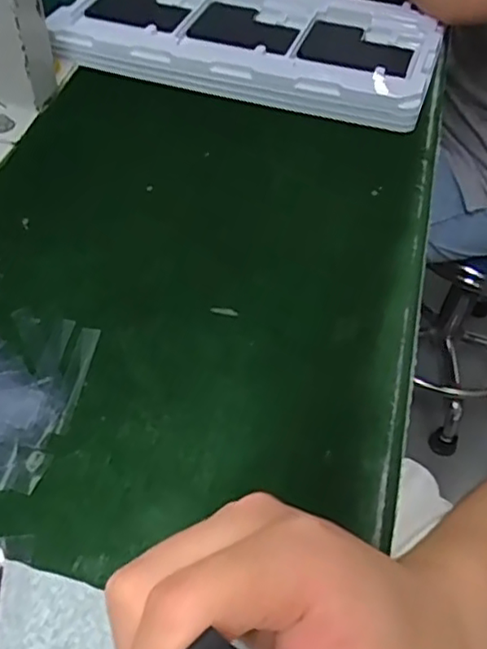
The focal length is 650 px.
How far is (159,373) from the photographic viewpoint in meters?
0.347

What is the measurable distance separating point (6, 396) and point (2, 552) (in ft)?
0.263

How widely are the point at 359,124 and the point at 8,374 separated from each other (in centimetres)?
31.4

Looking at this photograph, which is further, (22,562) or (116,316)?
(116,316)

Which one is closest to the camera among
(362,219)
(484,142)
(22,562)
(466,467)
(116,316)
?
(22,562)

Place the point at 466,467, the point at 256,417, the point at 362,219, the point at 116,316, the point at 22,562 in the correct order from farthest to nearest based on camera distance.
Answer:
the point at 466,467 > the point at 362,219 > the point at 116,316 > the point at 256,417 > the point at 22,562

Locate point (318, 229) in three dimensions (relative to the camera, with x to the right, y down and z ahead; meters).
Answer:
(0.048, -0.061, 0.416)

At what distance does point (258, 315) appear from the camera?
0.374m

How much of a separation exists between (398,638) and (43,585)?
16.7 centimetres

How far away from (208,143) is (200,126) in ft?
0.079

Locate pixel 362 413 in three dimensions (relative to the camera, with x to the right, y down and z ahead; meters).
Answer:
(0.061, 0.045, 0.338)

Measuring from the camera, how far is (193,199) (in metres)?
0.438

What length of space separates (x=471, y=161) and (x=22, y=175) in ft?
1.787

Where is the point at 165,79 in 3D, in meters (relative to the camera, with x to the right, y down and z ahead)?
(-0.063, -0.197, 0.514)

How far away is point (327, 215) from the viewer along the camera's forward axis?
42.3cm

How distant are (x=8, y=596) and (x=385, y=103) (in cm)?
39.4

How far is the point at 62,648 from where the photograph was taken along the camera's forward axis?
0.868 ft

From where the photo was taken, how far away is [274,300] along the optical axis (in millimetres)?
382

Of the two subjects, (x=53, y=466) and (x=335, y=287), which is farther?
(x=335, y=287)

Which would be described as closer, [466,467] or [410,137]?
[410,137]

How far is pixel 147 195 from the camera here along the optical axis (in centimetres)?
44.3

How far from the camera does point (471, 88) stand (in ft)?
2.386

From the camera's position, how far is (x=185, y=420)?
1.089ft
